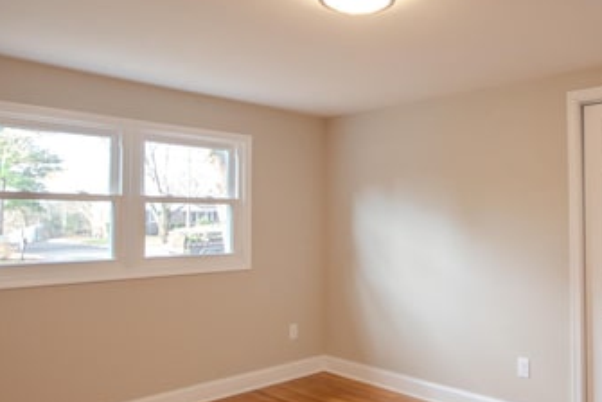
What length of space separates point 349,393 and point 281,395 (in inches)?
21.8

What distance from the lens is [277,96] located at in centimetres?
437

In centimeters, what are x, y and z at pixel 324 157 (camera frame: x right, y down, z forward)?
(26, -44, 526)

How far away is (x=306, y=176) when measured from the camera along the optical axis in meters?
5.14

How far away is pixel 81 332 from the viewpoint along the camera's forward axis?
12.7 feet

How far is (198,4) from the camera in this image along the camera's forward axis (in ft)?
8.33

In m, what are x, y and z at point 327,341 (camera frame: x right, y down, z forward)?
(0.29, 1.35, 5.18)

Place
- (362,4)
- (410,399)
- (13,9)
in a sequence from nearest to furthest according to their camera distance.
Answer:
(362,4) < (13,9) < (410,399)

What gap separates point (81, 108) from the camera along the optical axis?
12.7 ft

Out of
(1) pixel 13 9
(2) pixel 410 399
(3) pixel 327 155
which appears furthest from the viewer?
(3) pixel 327 155

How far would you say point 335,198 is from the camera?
516cm

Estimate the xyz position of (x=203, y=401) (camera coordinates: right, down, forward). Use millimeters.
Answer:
(-716, 1554, 4361)

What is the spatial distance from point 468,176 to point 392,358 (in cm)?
171

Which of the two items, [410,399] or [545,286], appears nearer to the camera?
[545,286]

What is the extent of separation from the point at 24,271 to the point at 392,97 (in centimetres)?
283

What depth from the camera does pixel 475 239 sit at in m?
3.87

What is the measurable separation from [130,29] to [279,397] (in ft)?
9.77

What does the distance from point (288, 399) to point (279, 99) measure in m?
2.43

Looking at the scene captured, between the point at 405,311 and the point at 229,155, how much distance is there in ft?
6.58

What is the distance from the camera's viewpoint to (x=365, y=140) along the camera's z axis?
483cm

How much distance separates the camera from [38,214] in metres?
3.77

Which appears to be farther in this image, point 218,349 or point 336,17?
point 218,349

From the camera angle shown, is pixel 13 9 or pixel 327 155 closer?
pixel 13 9
